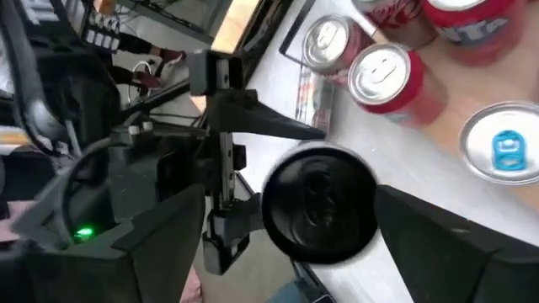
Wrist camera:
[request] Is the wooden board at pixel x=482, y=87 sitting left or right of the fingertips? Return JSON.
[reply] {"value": "right"}
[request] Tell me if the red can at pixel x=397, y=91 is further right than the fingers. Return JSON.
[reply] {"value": true}
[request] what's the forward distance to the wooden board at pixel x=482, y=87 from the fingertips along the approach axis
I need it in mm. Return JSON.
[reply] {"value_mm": 190}
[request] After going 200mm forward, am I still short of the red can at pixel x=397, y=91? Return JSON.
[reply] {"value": false}
